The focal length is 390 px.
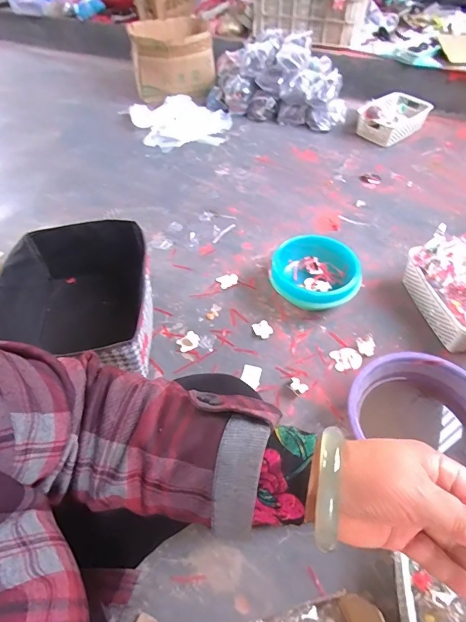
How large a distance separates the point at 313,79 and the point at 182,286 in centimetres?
110.8

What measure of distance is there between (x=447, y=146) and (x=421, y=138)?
0.110 m

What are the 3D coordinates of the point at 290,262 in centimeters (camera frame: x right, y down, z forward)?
(16.3, -13.8, 109.3)

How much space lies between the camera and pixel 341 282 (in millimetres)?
1016

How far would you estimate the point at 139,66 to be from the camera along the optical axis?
1612 mm

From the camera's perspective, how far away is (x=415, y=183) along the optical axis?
142.0 cm

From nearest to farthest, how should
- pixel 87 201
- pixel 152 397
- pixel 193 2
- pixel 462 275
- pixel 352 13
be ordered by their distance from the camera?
1. pixel 152 397
2. pixel 462 275
3. pixel 87 201
4. pixel 352 13
5. pixel 193 2

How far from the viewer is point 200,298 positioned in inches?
42.01

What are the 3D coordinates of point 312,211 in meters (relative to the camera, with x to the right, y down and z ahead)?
(0.271, -0.338, 1.314)

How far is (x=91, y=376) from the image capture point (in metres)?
0.303

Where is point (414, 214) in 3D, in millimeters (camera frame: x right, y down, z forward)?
(617, -327, 1309)

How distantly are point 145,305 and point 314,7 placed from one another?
1.629 meters

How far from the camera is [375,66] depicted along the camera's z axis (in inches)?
66.63

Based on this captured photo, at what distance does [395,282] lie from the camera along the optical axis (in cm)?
112.7

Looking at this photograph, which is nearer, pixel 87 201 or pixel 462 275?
pixel 462 275

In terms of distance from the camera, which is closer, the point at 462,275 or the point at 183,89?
the point at 462,275

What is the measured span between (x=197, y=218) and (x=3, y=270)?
1.973 ft

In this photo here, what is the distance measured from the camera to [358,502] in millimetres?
229

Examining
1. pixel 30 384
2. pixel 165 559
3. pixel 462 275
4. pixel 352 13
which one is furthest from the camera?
pixel 352 13

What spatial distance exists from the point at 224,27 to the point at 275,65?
1.522 ft

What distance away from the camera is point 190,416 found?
275 millimetres

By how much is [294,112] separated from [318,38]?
40.8 cm

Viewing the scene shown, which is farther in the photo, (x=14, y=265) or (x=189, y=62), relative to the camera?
(x=189, y=62)
